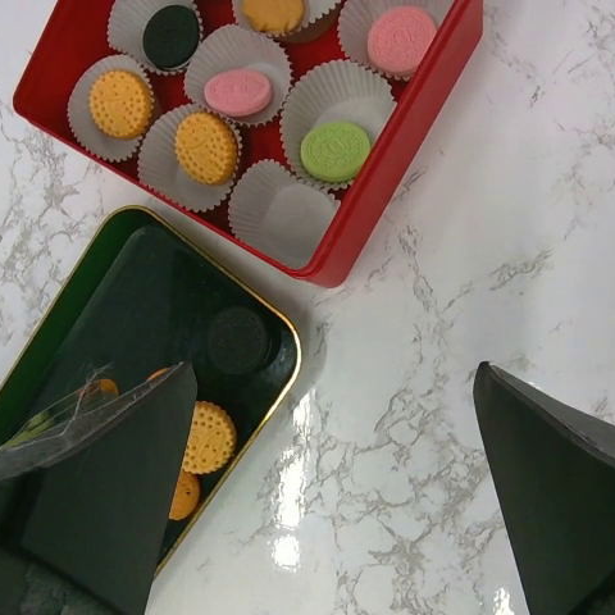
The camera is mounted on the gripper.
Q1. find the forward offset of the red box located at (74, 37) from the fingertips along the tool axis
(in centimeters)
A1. 28.6 cm

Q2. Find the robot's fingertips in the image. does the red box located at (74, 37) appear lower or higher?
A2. higher

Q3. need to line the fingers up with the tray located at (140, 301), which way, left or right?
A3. left

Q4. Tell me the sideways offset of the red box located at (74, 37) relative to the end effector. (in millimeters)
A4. left: 179 mm

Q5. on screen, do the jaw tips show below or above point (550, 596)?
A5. above

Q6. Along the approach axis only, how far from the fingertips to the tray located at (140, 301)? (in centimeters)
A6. 16.1 cm

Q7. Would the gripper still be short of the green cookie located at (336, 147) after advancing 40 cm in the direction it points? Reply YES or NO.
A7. NO

